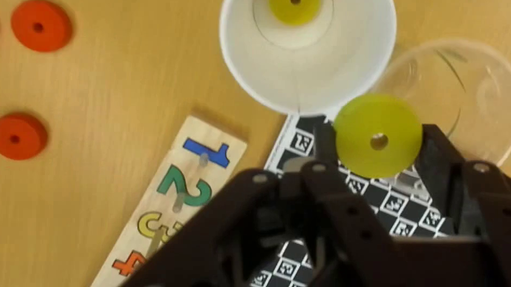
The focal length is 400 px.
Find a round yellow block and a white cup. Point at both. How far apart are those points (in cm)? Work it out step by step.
Round yellow block: at (376, 124), depth ≈ 15.7 cm
White cup: at (305, 67), depth ≈ 27.1 cm
Offset in the image plane ≈ 4.2 cm
Depth offset = 27.1 - 15.7 = 11.4 cm
Distance = √(offset in the image plane² + depth offset²) = √(4.2² + 11.4²) = 12.1 cm
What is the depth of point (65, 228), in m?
0.34
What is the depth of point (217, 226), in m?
0.10
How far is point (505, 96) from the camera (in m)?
0.34
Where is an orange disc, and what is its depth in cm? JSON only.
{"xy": [41, 23], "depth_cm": 27.8}
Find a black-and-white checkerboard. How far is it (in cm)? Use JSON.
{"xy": [408, 216], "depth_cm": 35.4}
